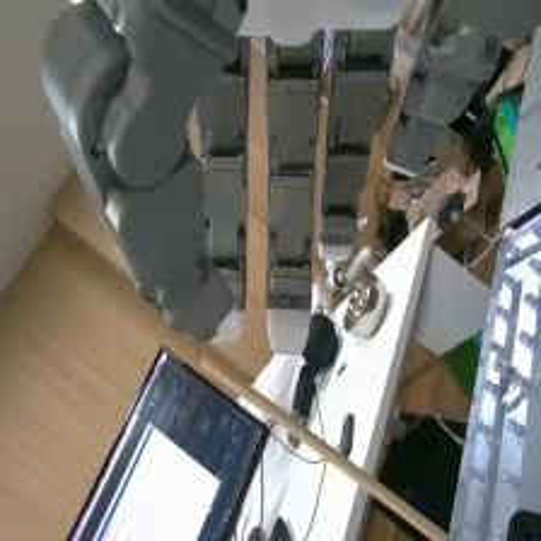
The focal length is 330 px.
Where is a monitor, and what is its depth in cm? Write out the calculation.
Location: (184, 460)
Edge pixels: (117, 443), (241, 504)
Size in pixels = sqrt((241 - 117)^2 + (504 - 443)^2) = 138 px
Actual size: about 32.0 cm
Depth = focal length * actual size / size in pixels = 330 * 32.0 / 138 = 76.5 cm
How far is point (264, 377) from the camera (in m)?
0.92
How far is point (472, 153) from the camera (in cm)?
203.5
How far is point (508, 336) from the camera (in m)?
0.25
